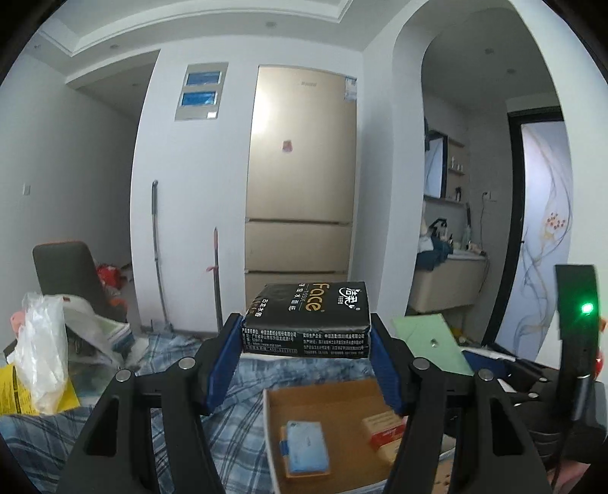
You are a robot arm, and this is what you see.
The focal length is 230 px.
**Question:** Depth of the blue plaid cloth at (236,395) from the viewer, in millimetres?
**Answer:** That's 308 millimetres.

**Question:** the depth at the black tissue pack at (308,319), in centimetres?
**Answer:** Depth: 10.7 centimetres.

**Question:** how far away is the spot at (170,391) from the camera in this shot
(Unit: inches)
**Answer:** Somewhere near 2.3 inches.

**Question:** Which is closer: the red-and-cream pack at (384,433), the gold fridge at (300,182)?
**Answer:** Going with the red-and-cream pack.

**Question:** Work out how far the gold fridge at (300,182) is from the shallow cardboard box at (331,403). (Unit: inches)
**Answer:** Straight line: 36.6 inches.

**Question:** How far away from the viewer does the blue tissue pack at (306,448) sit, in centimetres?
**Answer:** Close to 19.6 centimetres.

